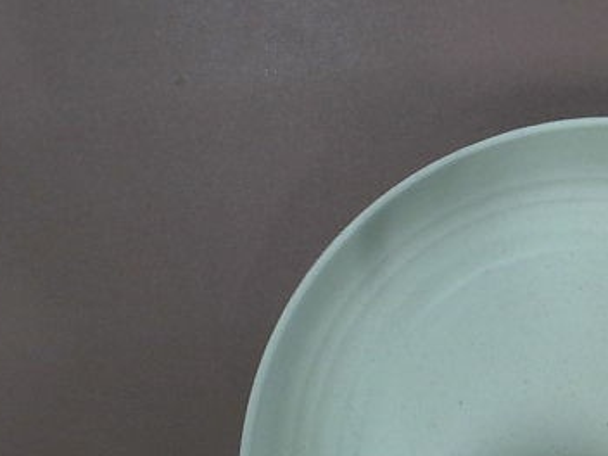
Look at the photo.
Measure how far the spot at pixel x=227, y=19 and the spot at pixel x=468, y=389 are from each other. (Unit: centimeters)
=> 15.1
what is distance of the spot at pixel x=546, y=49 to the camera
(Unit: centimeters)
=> 28.2
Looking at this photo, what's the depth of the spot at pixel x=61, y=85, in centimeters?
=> 27.5
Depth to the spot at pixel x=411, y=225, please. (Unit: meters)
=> 0.259
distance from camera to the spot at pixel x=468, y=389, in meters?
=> 0.268
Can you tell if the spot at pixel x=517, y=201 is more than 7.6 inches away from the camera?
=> yes
